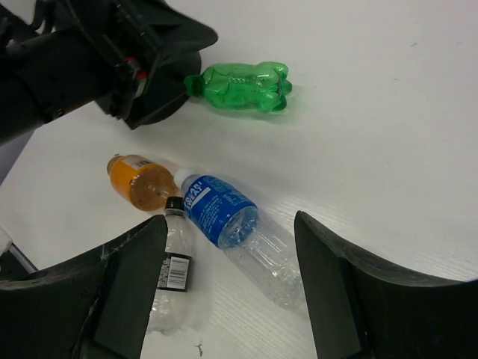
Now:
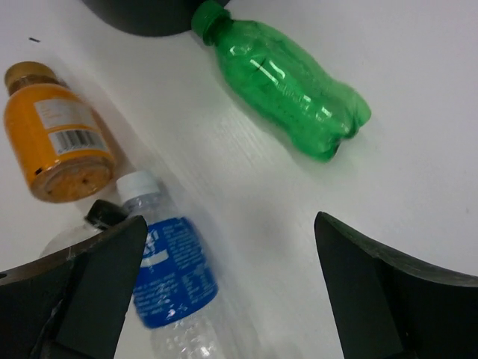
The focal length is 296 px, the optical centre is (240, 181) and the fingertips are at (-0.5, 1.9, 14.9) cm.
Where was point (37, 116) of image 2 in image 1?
[124, 163]
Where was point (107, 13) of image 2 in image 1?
[149, 119]
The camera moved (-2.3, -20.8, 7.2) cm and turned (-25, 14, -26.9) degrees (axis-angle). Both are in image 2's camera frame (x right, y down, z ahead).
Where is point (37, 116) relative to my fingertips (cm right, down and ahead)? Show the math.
In image 1: (124, 163)
Lens distortion: small
With the camera's turn undone = (124, 163) rotated by (25, -14, 26.9) degrees = (63, -85)
Shift in y = -85 - 116 = -201 px
Pixels from centre = -85 - 181 = -266 px
Depth = (focal length · move down - pixels from centre · move ahead) / shift = (296 · (-20.8) - (-266) · 7.2) / (-201) = (-6156.8 - (-1915.2)) / (-201) = -4241.6 / (-201) = 21.1 cm
Right of the camera ≈ -14.7 cm
Down from the camera ≈ -4.7 cm
From the fingertips = (right, down, depth) - fingertips = (-14.7, -4.7, 21.1) - (-0.5, 1.9, 14.9) = (-14.2, -6.6, 6.2) cm
Is that point where the fingertips would close? no
